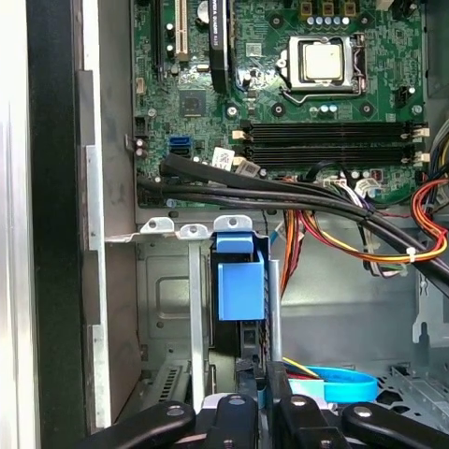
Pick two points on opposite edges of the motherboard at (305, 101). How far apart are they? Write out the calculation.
Real size ≈ 24.3 cm
Opposite edges: (135, 101), (423, 101)
Size in pixels = 423 - 135 = 288 px
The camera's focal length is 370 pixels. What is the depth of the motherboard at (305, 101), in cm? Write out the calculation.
Distance from the camera = focal length · real size / size in pixels = 370 · 24.3 / 288 = 31.2 cm
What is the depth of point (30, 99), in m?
0.147
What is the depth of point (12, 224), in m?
0.318
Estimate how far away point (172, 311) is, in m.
0.319
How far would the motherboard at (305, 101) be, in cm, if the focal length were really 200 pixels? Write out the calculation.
Distance from the camera = focal length · real size / size in pixels = 200 · 24.3 / 288 = 16.9 cm
